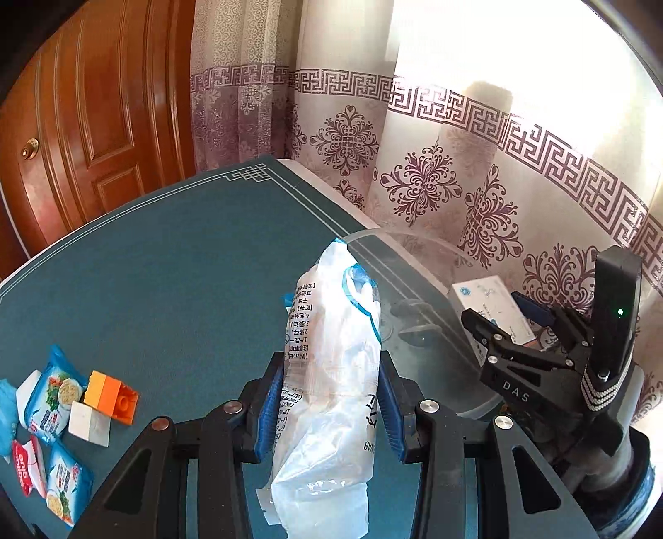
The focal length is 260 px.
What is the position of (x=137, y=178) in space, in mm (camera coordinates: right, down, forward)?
(-683, -393, 628)

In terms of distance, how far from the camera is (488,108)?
21.8 cm

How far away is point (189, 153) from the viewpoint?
0.710 m

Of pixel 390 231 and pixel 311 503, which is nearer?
pixel 311 503

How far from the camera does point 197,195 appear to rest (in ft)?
1.158

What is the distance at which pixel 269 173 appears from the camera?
16.36 inches

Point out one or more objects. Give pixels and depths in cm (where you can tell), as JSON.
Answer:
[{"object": "white cube", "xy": [89, 422]}, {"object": "box", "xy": [492, 307], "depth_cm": 19.8}, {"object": "teal table", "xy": [165, 290], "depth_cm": 23.4}, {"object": "clear plastic bowl", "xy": [422, 327]}, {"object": "red glue packet", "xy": [22, 468]}, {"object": "wooden door", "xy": [95, 124]}]

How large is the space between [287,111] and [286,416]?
0.628m

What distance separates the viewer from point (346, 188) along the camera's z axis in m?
0.498

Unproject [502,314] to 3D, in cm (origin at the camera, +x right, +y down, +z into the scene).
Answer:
(15.1, 2.1, 19.3)

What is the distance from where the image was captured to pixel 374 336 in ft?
0.328

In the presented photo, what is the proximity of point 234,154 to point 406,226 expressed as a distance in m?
0.386

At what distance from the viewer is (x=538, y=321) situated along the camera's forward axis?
0.183 m

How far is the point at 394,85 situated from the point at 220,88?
13.65 inches

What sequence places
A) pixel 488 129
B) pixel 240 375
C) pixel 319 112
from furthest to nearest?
1. pixel 319 112
2. pixel 488 129
3. pixel 240 375

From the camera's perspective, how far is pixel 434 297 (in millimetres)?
277

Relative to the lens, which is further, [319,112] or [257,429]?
[319,112]

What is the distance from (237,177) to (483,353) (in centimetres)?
44.6
